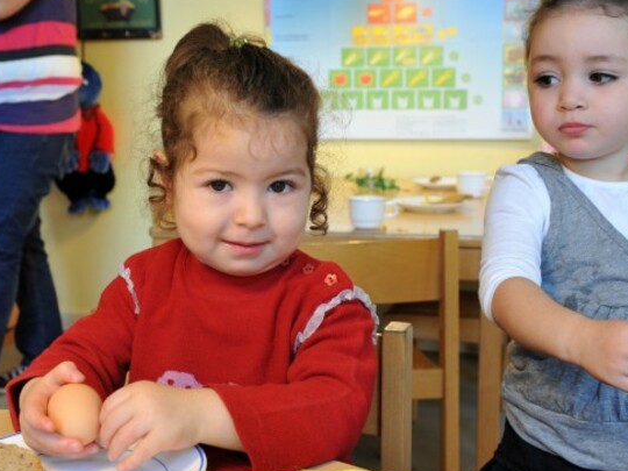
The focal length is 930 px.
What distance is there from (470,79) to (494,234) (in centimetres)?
246

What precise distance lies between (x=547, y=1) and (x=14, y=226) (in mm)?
1879

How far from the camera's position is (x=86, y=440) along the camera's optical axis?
736 millimetres

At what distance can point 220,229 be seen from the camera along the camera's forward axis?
900 millimetres

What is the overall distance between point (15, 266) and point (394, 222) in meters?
1.21

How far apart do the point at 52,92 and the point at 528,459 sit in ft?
6.11

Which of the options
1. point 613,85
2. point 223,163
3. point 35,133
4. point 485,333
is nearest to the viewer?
point 223,163

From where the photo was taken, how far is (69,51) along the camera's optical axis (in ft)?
8.64

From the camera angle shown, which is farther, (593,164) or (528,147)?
(528,147)

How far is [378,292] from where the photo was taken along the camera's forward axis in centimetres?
147

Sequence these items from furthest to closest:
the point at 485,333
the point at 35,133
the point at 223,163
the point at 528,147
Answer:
the point at 528,147, the point at 35,133, the point at 485,333, the point at 223,163

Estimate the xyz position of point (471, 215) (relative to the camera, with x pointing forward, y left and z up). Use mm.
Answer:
(2290, -381, 48)

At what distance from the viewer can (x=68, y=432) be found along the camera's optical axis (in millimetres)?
741

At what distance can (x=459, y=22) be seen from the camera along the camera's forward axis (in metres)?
3.48

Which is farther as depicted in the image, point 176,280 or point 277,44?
point 277,44

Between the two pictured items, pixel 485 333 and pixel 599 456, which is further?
pixel 485 333

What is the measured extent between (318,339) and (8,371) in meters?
2.56

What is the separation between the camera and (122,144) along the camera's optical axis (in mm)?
3791

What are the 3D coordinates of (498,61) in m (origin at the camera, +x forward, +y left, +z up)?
(3.47, -0.67, 0.64)

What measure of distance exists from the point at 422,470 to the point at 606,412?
1.52 meters

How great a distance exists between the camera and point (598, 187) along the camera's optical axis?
3.77ft

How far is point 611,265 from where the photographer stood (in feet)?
3.62

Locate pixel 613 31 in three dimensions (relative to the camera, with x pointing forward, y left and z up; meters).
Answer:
(1.09, -0.34, 0.23)
